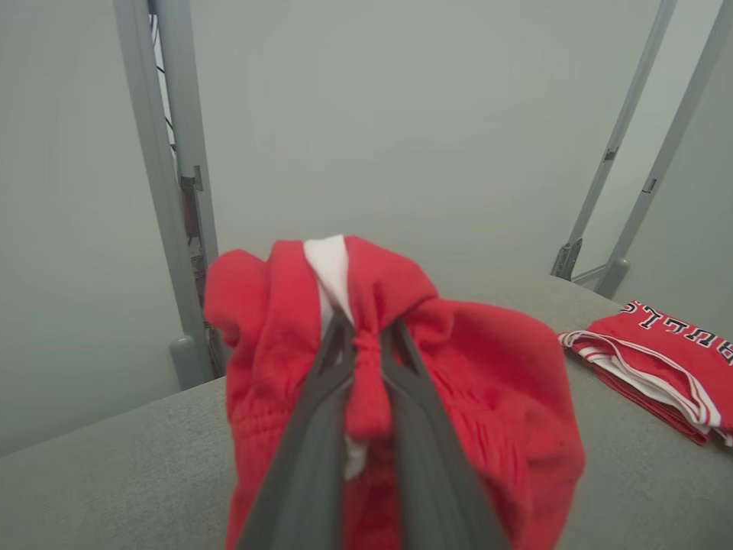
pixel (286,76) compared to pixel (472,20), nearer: pixel (286,76)
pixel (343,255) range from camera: 11.5 cm
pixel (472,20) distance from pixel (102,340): 74.3 cm
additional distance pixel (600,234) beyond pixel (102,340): 57.7 cm
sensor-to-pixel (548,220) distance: 100.8 cm
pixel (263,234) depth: 59.5 cm
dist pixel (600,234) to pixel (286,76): 100.6 cm
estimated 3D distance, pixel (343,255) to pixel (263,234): 50.8 cm
